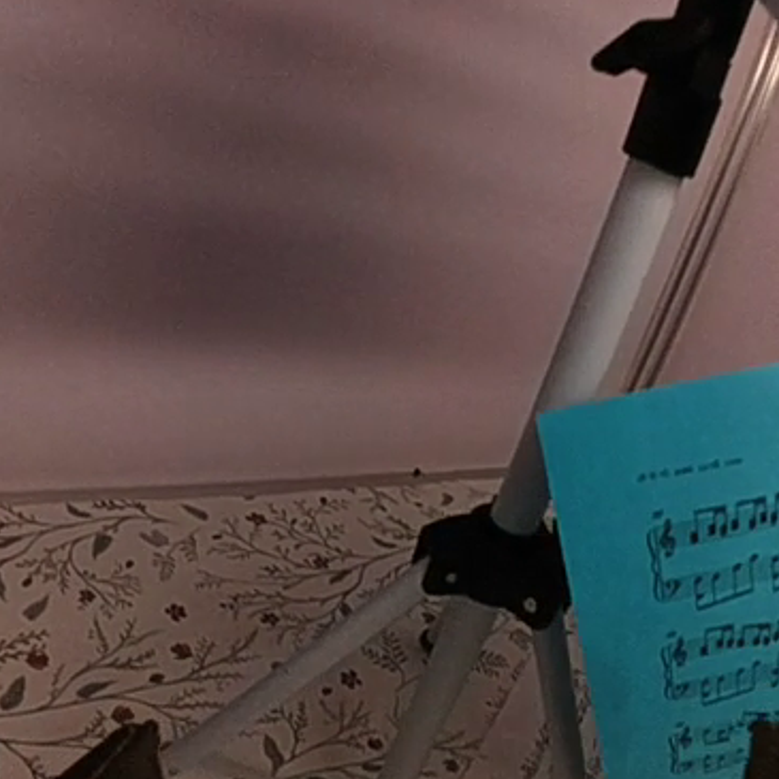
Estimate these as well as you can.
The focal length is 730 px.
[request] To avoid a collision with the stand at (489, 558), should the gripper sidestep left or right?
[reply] Left.
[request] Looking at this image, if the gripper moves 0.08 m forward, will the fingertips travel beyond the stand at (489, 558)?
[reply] No.
